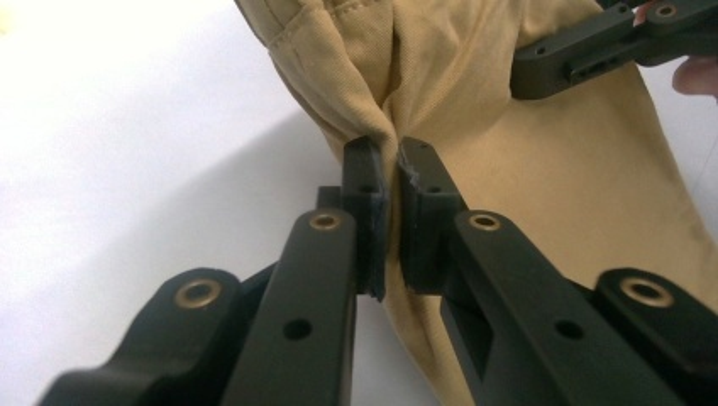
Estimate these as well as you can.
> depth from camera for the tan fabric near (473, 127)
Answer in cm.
13.5
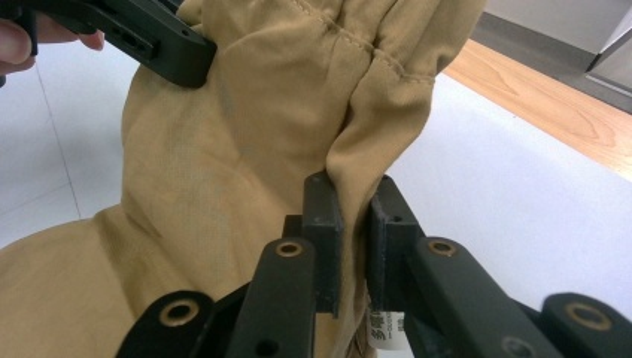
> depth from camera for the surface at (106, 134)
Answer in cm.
26.0
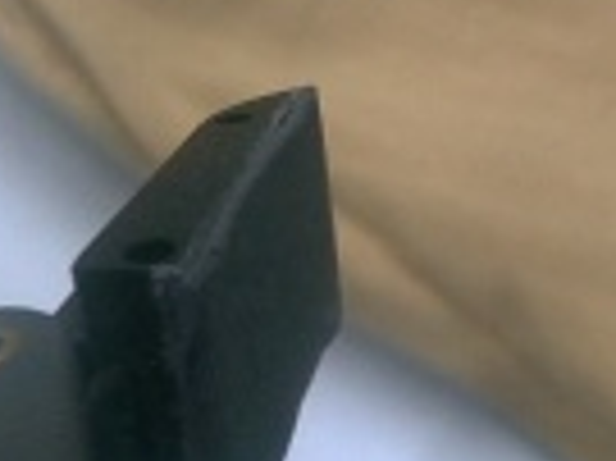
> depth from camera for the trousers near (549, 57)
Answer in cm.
20.7
